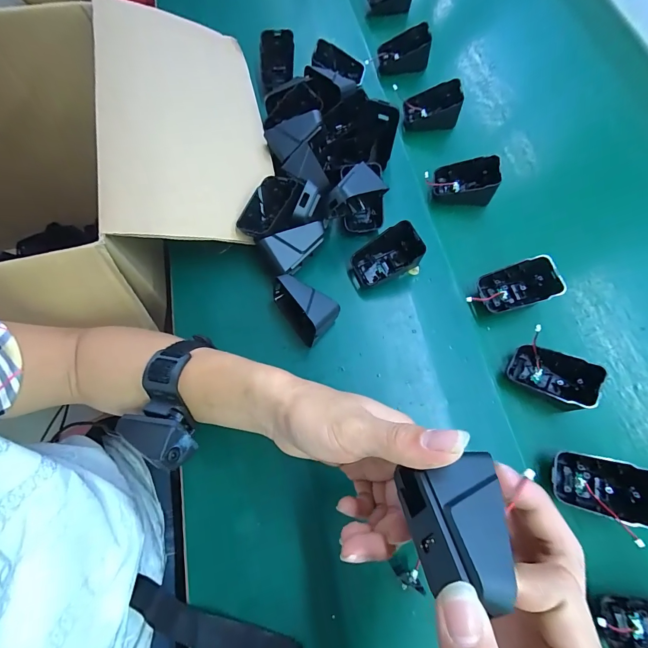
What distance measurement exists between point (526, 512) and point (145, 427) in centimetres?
25.2

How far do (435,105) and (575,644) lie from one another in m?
0.512

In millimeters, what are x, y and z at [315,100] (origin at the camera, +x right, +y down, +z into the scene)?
(-11, -263, 415)

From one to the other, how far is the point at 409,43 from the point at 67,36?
45.0 centimetres

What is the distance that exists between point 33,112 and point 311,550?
0.703 metres

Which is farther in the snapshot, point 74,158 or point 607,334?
point 74,158

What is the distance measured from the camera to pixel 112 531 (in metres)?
0.320

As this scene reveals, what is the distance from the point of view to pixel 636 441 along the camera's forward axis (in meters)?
0.325

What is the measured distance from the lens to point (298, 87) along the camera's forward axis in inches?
16.30

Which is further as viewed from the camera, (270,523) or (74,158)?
(74,158)

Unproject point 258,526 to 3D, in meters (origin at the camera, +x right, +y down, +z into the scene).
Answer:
(-0.056, 0.173, 0.288)

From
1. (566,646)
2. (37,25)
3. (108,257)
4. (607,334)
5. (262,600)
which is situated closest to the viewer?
(566,646)

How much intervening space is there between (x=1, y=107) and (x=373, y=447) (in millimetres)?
707

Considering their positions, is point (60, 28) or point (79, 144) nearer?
point (60, 28)

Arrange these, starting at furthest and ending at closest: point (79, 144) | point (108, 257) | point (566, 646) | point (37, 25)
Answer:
point (79, 144)
point (37, 25)
point (108, 257)
point (566, 646)

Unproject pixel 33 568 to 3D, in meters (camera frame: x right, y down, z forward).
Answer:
(-0.234, 0.198, 0.268)

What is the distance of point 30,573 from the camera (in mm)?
265

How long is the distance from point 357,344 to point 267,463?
141 millimetres

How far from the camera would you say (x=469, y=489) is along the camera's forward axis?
0.534 ft

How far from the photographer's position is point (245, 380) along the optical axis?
238 mm

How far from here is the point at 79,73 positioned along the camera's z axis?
488mm

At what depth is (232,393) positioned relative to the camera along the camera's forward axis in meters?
0.243

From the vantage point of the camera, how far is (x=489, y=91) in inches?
19.38
